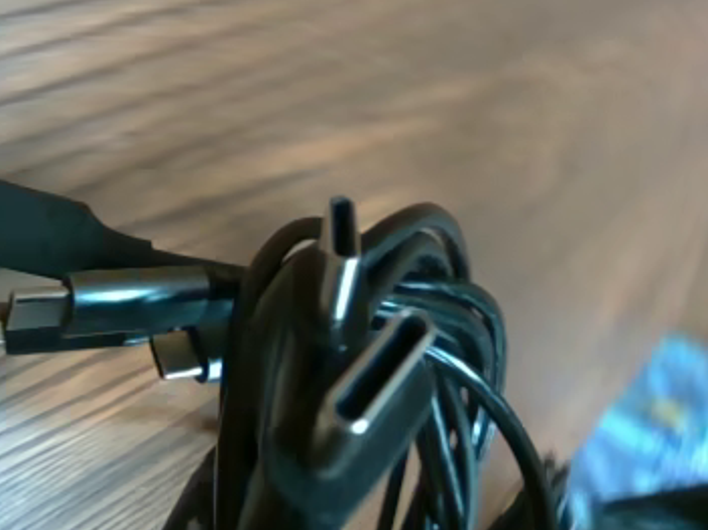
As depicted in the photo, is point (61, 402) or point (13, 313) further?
point (61, 402)

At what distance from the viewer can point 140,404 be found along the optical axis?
0.17 metres

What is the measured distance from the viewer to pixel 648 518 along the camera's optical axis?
184 millimetres

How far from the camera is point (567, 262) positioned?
42.6cm

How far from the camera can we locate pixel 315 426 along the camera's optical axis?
0.07m

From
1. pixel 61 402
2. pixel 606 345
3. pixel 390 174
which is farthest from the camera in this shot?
pixel 606 345

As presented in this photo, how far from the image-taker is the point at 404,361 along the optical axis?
0.07 m

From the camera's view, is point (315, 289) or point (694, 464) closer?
point (315, 289)

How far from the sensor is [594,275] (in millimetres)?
483

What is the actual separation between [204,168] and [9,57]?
0.181ft

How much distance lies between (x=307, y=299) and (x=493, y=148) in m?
0.22

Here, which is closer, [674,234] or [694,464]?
[674,234]

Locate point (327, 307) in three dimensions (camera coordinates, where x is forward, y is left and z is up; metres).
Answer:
(0.081, 0.003, -0.005)

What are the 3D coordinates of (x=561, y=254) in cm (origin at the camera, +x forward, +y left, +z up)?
(40.8, -12.1, 0.6)

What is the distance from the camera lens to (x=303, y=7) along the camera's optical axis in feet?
0.55

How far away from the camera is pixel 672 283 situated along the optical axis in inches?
29.83

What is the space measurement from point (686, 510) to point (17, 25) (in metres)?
0.20

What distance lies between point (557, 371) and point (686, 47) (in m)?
0.23

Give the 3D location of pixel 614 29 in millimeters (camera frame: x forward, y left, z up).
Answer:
(344, -127, 117)

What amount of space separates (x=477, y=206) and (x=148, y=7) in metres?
0.19

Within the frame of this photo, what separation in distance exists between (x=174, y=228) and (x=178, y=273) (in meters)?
0.04

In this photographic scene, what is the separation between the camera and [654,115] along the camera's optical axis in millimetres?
460

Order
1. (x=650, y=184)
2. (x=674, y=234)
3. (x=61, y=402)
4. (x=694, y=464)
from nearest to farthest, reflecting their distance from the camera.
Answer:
(x=61, y=402) → (x=650, y=184) → (x=674, y=234) → (x=694, y=464)
